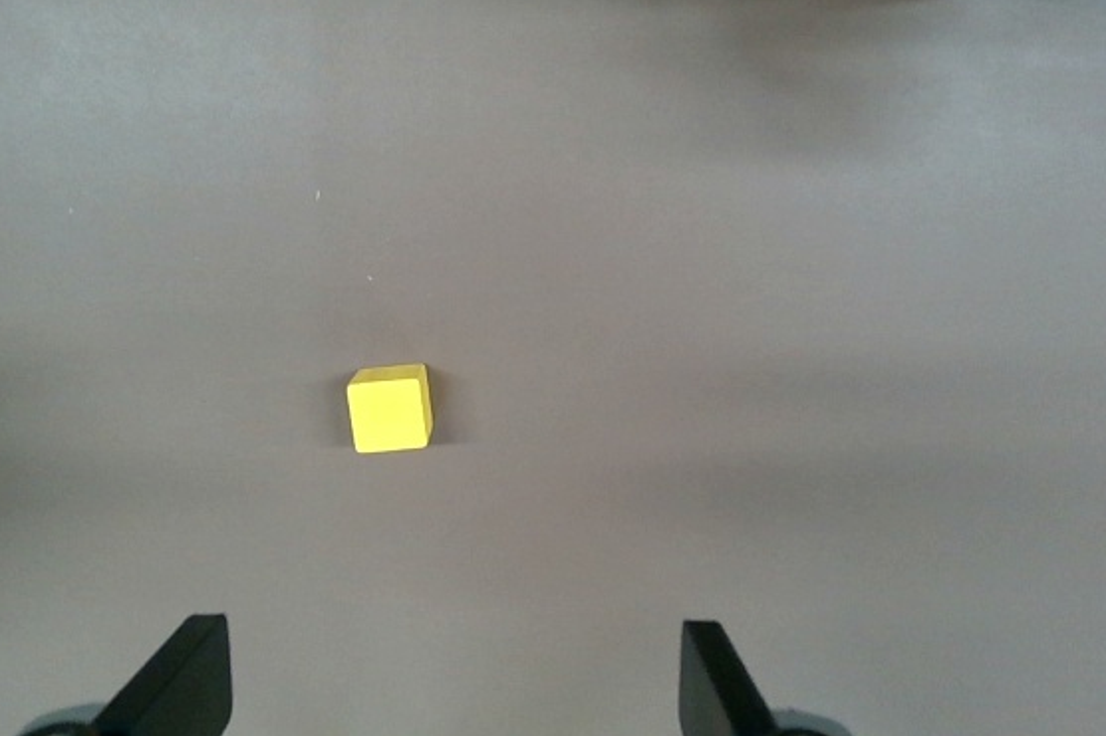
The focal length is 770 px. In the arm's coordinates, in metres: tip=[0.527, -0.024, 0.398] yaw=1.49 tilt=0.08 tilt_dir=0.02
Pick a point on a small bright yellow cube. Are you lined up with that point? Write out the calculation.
Small bright yellow cube: at (392, 415)
Going straight down, the gripper lands at: (487, 331)
Error right in the image ≈ -0.064 m
Error up in the image ≈ -0.048 m
Image right, in the arm's axes = (cos(yaw), sin(yaw)) = (cos(1.49), sin(1.49)) = (0.081, 0.997)
Image up, in the arm's axes = (-sin(yaw), cos(yaw)) = (-0.997, 0.081)
Move = error right * image right + error up * image up = -0.064 * (0.081, 0.997) + (-0.048) * (-0.997, 0.081) = (0.043, -0.068) m
Target = tip + move = (0.527, -0.024) + (0.043, -0.068) = (0.570, -0.092) m
Length of the move = sqrt(0.043^2 + (-0.068)^2) = 0.080 m
Lined up (within 0.02 m)? 0.080 >= 0.02, so no
